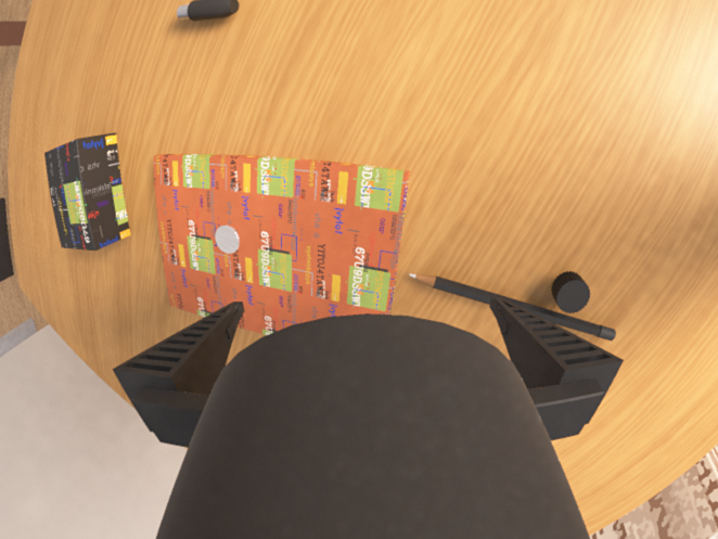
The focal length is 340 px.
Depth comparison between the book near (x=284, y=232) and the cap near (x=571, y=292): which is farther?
the book
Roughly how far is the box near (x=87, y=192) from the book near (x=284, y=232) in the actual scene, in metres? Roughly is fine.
0.18 metres
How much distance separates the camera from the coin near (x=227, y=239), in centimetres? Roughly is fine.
22 centimetres
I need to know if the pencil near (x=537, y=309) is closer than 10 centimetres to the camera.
no
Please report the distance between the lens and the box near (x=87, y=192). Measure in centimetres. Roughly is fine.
21 centimetres
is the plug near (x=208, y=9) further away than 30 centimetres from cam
no
